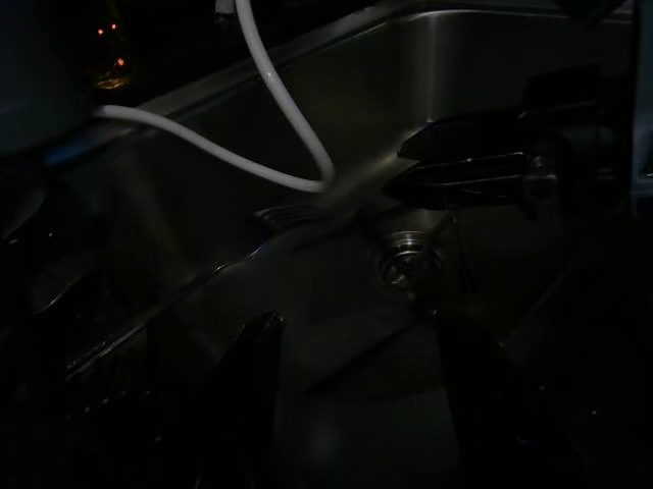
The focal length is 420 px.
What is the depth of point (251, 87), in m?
0.427
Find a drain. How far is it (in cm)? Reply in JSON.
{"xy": [409, 259], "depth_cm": 49.1}
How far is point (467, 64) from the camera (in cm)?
54.9
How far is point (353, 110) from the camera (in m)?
0.530
